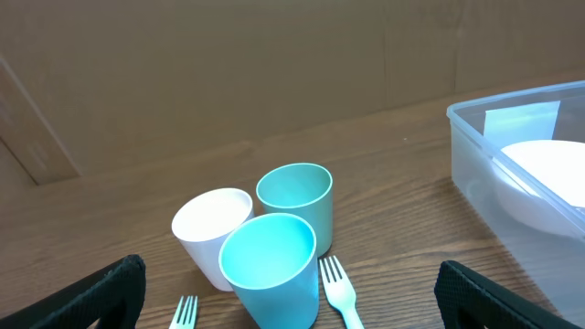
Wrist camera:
gripper pushed 13 cm where it points... still short of the cup at [210, 216]?
Answer: yes
Should you shift left or right to be lined up with the cup at [210, 216]?
Answer: left
